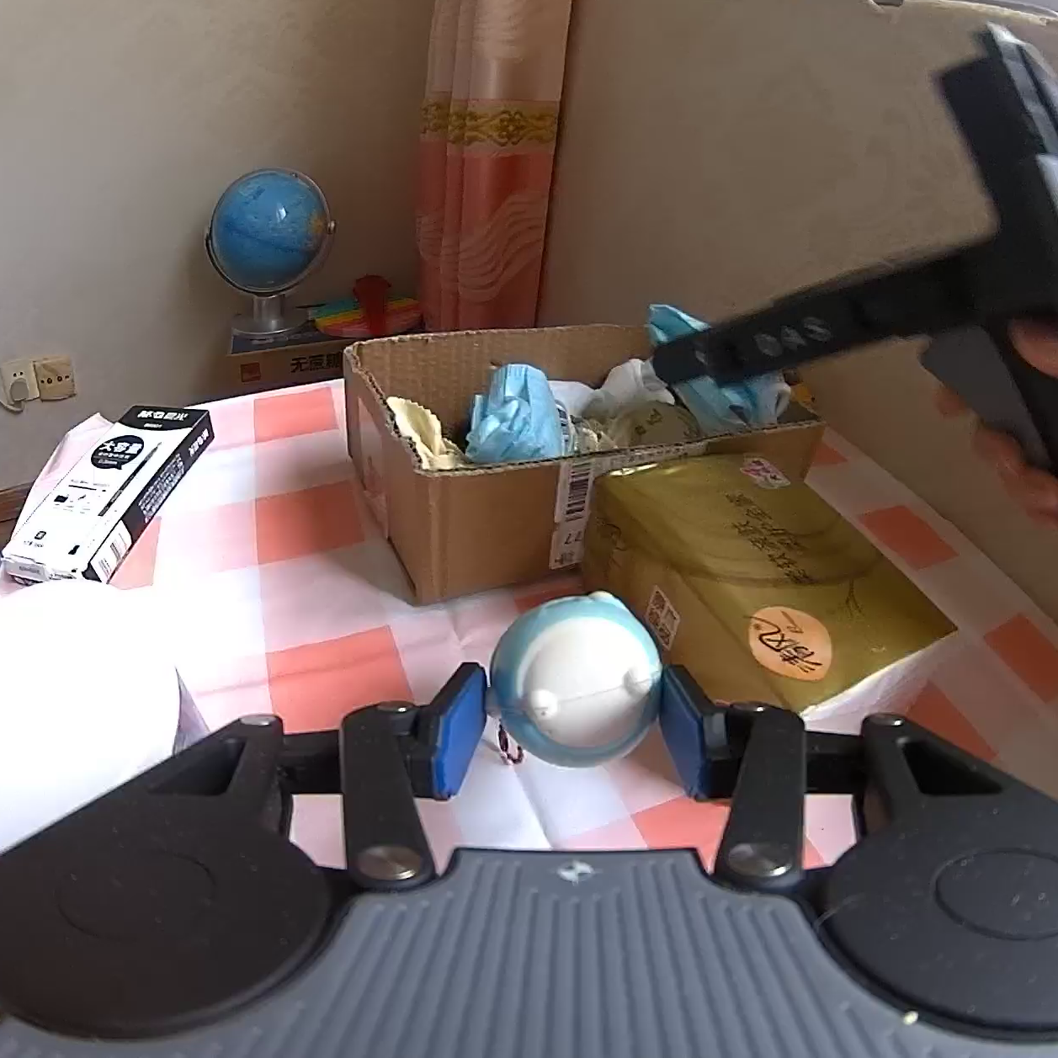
From which side of the photo should a sideways-moving cover start so that the white-lidded jar seen at (60, 694) stays visible longer than the round blue toy seen at (574, 672), left or right?
Right
If I put my fingers on the left side of the round blue toy seen at (574, 672), from the camera's view, are they between the round blue toy seen at (574, 672) and the white-lidded jar seen at (60, 694)?
Yes
